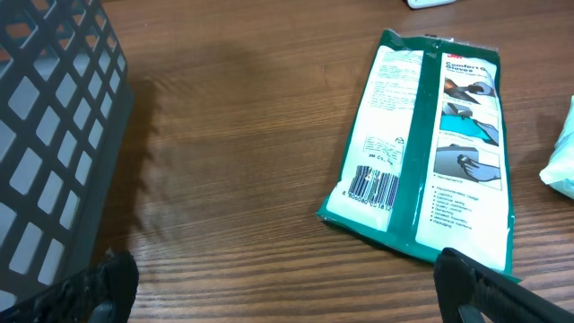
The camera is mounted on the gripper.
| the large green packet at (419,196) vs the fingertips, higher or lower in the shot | higher |
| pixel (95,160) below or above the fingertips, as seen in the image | above |
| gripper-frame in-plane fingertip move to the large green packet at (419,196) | right: 4 inches, then down: 2 inches |
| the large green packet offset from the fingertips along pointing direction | 5 inches |
